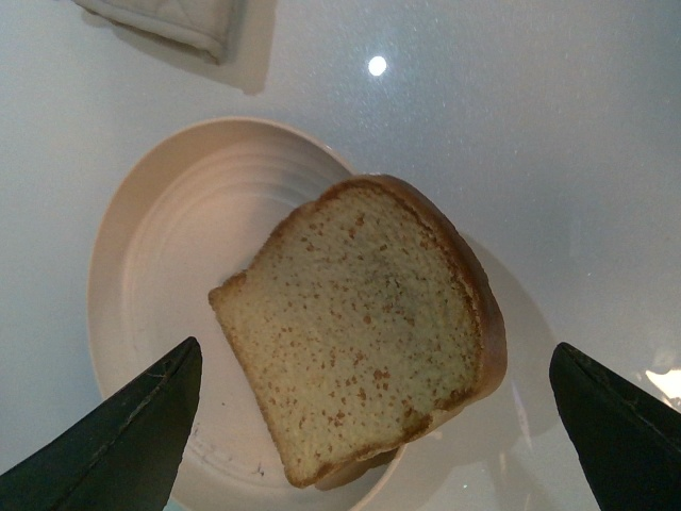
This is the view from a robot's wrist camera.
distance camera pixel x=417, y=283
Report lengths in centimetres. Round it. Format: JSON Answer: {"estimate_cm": 15}
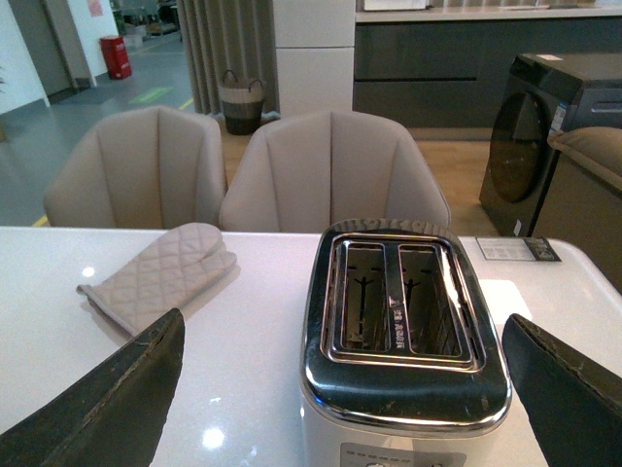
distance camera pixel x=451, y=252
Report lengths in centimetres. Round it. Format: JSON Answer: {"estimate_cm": 39}
